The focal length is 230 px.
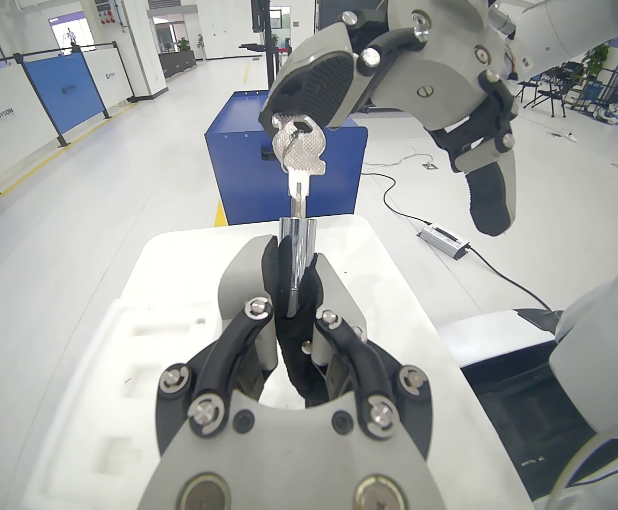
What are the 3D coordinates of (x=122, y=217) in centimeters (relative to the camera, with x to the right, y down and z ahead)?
(-133.8, -32.8, 173.8)

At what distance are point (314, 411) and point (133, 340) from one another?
1.359 feet

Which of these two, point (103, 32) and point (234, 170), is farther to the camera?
point (103, 32)

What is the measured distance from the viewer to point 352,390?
6.7 cm

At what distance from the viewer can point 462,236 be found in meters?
1.532

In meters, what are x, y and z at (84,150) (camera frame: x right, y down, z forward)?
(-2.816, -1.450, 2.898)

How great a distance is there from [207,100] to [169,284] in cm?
552.0

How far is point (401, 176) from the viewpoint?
2161 millimetres

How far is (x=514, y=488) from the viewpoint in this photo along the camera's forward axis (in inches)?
9.46

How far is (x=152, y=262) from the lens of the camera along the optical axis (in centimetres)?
54.0

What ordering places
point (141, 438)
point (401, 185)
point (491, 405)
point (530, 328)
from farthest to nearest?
point (401, 185) → point (530, 328) → point (491, 405) → point (141, 438)

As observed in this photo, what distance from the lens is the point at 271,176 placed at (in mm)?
620

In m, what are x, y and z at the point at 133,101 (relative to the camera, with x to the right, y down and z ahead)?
(-3.632, -3.545, 4.902)

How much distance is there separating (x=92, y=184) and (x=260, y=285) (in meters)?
2.959

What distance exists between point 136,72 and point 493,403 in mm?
6953

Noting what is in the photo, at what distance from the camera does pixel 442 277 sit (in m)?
1.278

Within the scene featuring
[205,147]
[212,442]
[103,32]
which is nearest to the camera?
[212,442]

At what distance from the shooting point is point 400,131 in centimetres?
310.4

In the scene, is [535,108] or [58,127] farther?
[535,108]

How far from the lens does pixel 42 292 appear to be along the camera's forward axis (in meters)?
1.221

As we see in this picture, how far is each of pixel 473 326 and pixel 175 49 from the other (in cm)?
815.3

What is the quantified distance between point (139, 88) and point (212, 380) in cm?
686.0

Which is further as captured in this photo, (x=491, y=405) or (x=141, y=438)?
(x=491, y=405)
